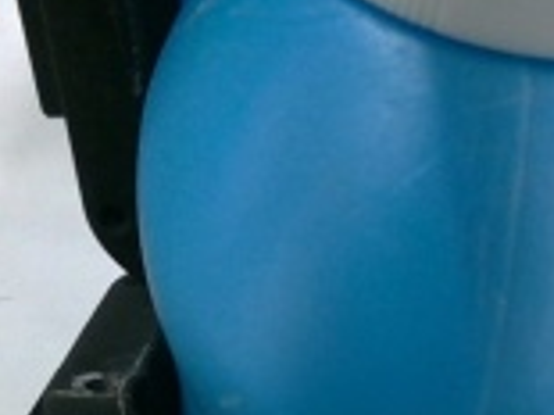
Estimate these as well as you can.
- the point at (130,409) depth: 7.3 centimetres
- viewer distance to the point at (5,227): 40.0 centimetres
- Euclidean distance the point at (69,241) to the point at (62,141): 7.4 centimetres
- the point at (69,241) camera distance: 39.6 centimetres
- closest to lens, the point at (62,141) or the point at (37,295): the point at (37,295)
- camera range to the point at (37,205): 41.1 centimetres
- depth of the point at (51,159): 43.5 centimetres
